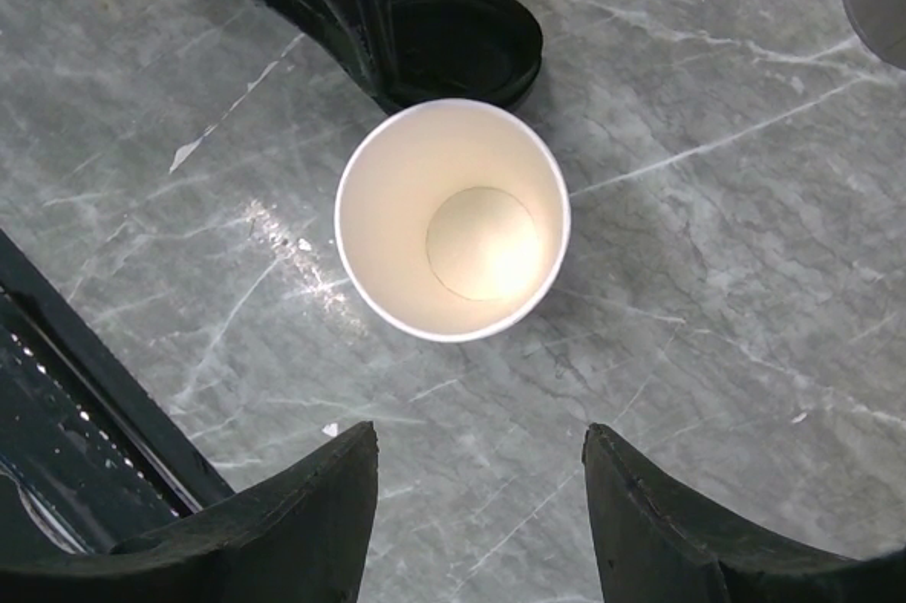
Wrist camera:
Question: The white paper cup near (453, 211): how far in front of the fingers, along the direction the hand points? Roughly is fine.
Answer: Counting only the direction the gripper points, the white paper cup near (453, 211) is ahead of the jaw tips by 19 cm.

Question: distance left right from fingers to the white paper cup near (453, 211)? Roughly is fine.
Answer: Measured left/right from the fingertips, the white paper cup near (453, 211) sits 2 cm left.

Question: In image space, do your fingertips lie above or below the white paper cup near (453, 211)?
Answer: The fingertips appear below the white paper cup near (453, 211) in the frame.

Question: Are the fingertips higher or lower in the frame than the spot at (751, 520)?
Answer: The fingertips are higher in the frame.

